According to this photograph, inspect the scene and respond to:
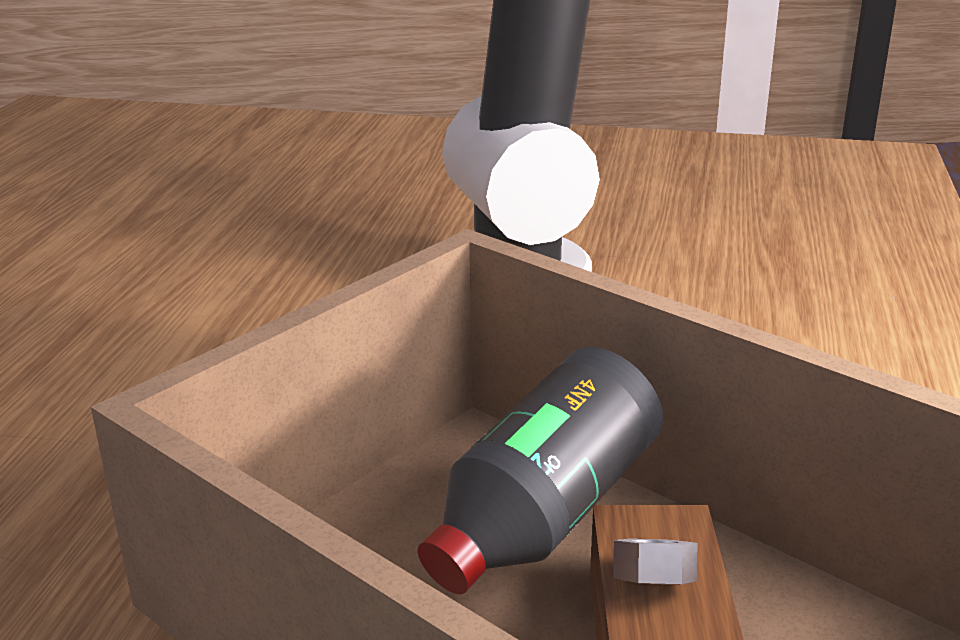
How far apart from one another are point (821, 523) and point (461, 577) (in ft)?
0.640

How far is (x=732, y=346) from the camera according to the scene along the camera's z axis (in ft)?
1.851

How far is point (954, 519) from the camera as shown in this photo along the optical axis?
516mm

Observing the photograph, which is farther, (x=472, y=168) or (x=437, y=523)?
(x=472, y=168)

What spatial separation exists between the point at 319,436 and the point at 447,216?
16.58 inches

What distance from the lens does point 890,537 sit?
21.40 inches

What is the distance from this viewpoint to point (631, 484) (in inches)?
25.43

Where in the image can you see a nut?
(655, 561)

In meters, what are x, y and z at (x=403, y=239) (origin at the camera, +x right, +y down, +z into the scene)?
(-0.066, -0.069, 0.959)

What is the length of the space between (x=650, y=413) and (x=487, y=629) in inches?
8.06

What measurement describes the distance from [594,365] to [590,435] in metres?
0.043

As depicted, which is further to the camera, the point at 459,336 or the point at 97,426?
the point at 459,336

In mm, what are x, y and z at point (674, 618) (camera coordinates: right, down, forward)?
(85, 130, 486)

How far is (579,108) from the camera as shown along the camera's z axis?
3132 millimetres

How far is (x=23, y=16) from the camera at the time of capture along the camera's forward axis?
2.879 meters

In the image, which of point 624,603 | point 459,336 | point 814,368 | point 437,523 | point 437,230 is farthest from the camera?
point 437,230

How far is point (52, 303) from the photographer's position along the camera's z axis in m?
0.862

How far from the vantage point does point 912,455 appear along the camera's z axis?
1.702 ft
